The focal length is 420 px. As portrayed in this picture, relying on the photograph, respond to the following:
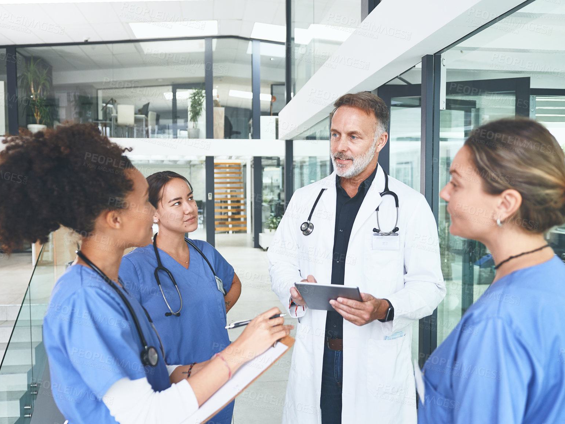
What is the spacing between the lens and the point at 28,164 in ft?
3.20

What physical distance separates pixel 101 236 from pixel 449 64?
2.20 metres

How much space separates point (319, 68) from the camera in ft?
15.9

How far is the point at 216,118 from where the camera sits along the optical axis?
10.7m

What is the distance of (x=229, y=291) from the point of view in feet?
7.17

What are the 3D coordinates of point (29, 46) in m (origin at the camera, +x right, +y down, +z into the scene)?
(-6.02, -3.95, 10.12)

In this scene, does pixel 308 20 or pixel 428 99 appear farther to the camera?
pixel 308 20

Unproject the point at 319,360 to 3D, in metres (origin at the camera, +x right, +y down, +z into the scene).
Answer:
(0.16, 0.64, 1.80)

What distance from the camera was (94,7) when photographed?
308 inches

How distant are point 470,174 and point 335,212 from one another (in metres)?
1.01

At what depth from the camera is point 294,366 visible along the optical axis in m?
1.87

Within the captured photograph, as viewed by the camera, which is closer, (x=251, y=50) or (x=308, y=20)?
(x=308, y=20)

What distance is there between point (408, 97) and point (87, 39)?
30.2 feet

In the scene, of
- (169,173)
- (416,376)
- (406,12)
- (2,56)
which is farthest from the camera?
(2,56)

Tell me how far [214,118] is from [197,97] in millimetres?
712

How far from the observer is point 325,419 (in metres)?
1.84

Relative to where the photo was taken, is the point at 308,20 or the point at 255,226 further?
the point at 255,226

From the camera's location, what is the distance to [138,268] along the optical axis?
1.76 m

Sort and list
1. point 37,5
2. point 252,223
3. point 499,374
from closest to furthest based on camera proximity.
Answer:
point 499,374, point 37,5, point 252,223

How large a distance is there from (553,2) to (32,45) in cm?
1141

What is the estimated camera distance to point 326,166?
5.36m

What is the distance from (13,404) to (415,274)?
3.81m

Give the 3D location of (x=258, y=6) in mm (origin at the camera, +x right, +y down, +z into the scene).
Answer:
(-465, -4082, 8332)
